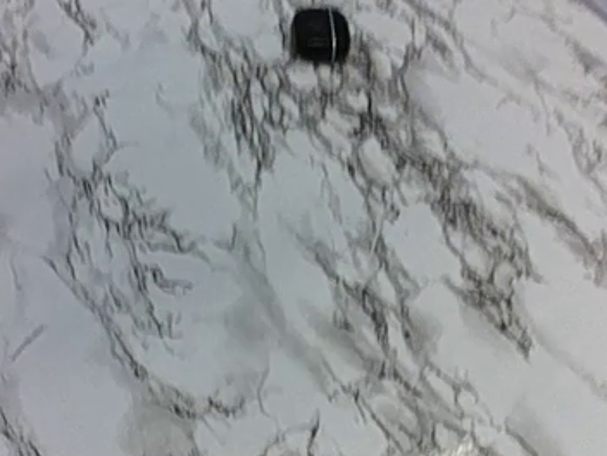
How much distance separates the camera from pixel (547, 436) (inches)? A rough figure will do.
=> 12 inches
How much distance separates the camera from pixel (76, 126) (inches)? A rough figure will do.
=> 15 inches
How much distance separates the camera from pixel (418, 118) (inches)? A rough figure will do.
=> 17 inches
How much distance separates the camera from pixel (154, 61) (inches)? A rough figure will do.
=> 17 inches
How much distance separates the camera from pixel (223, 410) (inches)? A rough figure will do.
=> 12 inches
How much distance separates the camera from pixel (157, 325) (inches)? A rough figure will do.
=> 13 inches
